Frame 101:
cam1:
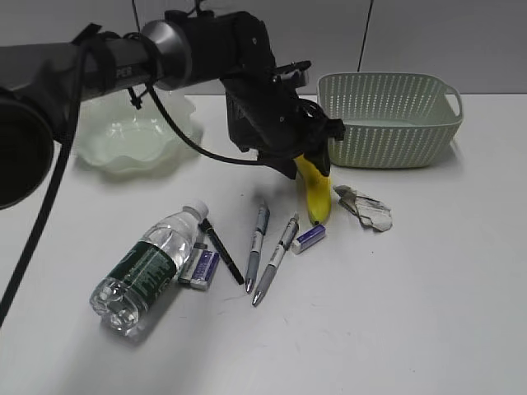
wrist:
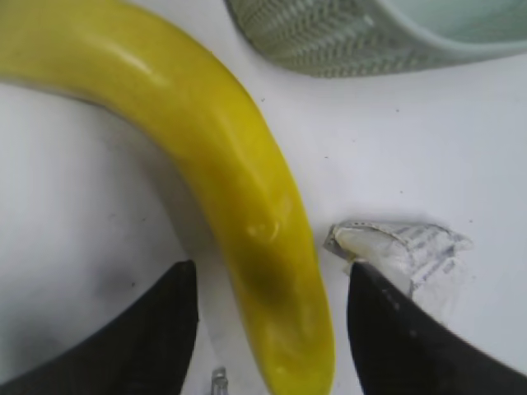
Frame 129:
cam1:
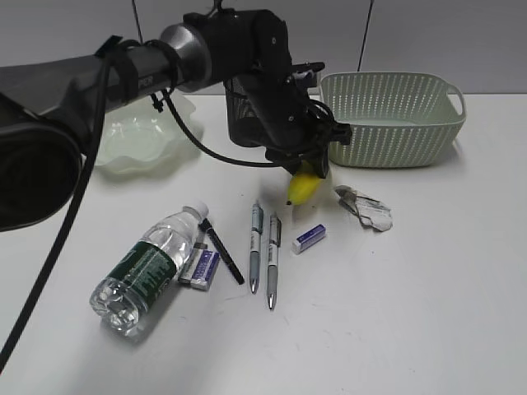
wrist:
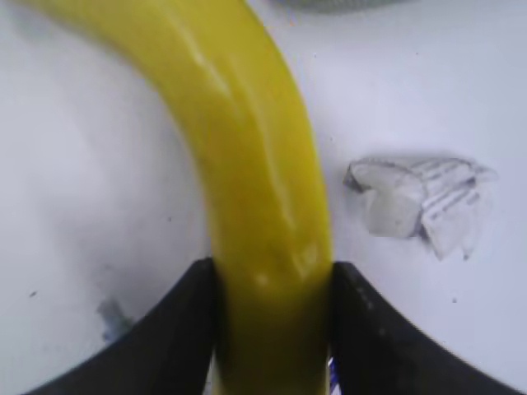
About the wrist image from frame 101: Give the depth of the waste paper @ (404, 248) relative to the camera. Approx. 15.0 cm
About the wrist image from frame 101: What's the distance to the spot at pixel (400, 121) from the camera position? Approx. 19.6 cm
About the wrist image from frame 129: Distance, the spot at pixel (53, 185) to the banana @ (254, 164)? Approx. 9.3 cm
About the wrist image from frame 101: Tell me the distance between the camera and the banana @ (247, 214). Approx. 13.2 cm
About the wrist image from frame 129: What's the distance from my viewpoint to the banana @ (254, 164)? Approx. 10.6 cm
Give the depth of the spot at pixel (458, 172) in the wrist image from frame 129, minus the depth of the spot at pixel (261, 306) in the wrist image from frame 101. 2.5 cm
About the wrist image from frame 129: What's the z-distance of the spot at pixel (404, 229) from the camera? Approx. 15.5 cm
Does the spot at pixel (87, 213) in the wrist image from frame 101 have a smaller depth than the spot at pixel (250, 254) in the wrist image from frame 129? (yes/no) No
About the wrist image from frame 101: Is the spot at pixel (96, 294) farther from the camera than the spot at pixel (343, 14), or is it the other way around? The spot at pixel (96, 294)
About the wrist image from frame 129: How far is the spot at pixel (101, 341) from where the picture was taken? Approx. 17.0 cm
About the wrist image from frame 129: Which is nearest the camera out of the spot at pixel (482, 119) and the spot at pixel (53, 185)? The spot at pixel (53, 185)
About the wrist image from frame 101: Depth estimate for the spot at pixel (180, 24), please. Approx. 15.3 cm
